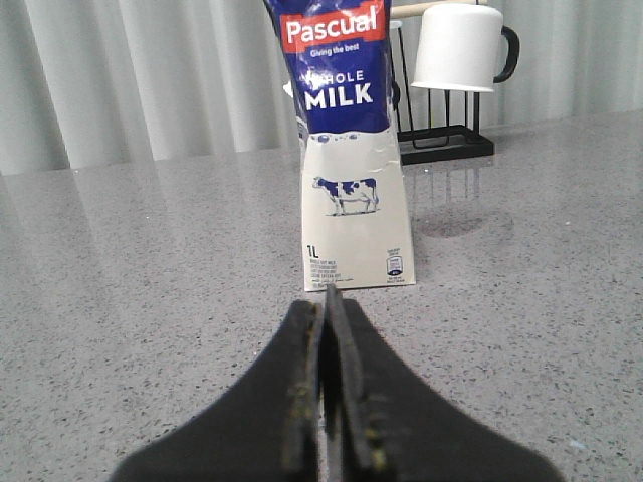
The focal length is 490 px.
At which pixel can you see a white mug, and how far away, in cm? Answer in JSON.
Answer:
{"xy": [457, 45], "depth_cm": 52.8}

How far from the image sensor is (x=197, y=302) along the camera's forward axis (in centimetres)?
33.8

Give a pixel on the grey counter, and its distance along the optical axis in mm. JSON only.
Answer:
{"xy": [132, 302], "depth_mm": 349}

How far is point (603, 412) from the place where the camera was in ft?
0.69

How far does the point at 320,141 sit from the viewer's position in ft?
0.91

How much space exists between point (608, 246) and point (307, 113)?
236 millimetres

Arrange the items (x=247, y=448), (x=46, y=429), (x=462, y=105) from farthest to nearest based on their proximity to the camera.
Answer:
(x=462, y=105) → (x=46, y=429) → (x=247, y=448)

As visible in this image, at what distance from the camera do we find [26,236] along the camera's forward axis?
508 mm

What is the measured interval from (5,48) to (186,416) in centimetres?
72.5

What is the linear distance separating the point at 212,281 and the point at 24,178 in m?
0.56

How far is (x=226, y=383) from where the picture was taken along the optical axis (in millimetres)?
255

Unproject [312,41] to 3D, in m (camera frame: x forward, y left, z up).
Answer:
(0.267, 0.005, 0.096)

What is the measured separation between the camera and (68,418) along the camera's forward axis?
0.800 feet

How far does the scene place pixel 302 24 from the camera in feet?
0.87

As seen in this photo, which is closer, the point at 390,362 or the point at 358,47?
the point at 390,362

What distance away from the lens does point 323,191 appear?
29.4cm

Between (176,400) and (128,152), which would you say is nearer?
(176,400)

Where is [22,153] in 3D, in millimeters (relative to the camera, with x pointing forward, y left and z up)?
(788, 475, 104)

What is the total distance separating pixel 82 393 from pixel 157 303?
0.292 feet
